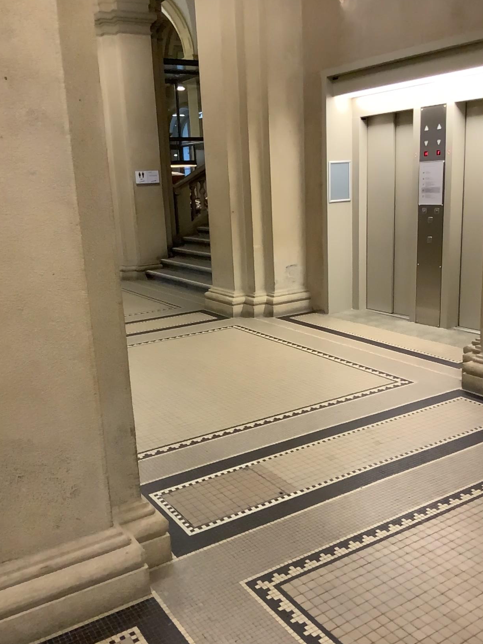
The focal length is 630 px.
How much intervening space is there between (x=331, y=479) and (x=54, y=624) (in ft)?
5.25

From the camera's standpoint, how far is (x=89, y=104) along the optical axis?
2.32 meters

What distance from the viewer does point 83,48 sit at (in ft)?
7.50

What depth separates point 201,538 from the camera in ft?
9.30

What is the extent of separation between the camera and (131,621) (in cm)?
233

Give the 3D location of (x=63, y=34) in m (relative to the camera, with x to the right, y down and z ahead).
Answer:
(-0.62, -1.01, 2.21)

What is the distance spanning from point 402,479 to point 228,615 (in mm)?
1351

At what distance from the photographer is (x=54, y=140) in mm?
2168

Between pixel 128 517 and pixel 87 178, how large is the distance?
1.40m

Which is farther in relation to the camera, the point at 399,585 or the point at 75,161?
the point at 399,585

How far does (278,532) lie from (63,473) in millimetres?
1072

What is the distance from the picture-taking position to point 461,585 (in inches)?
95.5

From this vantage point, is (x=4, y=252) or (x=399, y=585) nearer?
(x=4, y=252)

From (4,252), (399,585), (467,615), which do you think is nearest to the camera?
(4,252)

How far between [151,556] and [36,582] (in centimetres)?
48

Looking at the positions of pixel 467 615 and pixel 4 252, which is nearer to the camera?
pixel 4 252

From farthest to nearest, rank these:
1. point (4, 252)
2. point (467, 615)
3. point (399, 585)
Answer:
1. point (399, 585)
2. point (467, 615)
3. point (4, 252)

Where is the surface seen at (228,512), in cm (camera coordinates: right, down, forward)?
(-6, 93, 307)

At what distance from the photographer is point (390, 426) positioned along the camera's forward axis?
4.01m

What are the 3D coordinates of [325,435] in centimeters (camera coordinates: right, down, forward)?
(53, 71, 395)

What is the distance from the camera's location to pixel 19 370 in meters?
2.18

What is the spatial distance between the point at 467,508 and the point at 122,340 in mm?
1815

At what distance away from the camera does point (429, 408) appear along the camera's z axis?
14.0 feet
